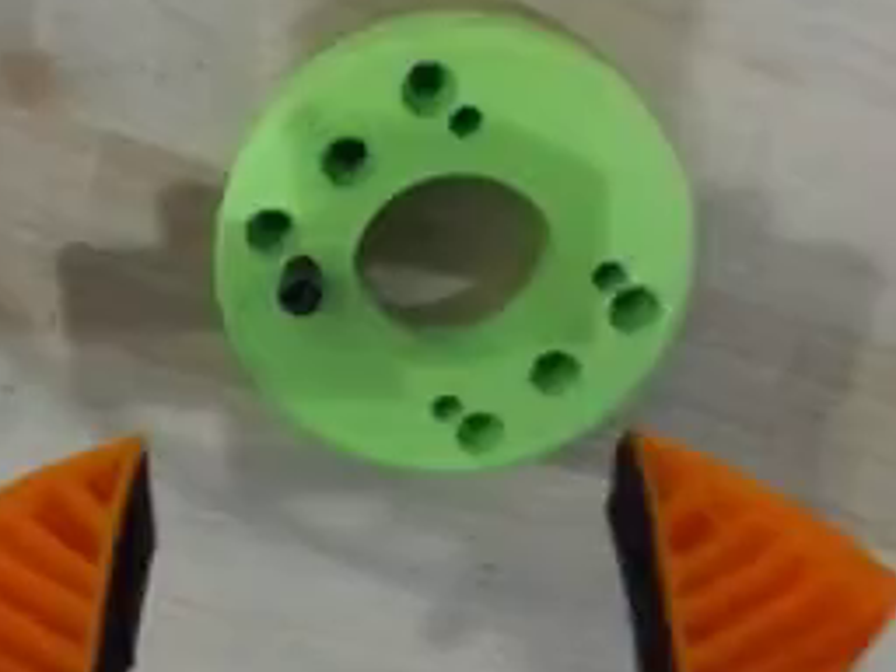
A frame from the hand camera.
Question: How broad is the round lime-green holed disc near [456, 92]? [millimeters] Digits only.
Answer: 87

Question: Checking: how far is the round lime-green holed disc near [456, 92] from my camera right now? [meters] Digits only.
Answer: 0.222

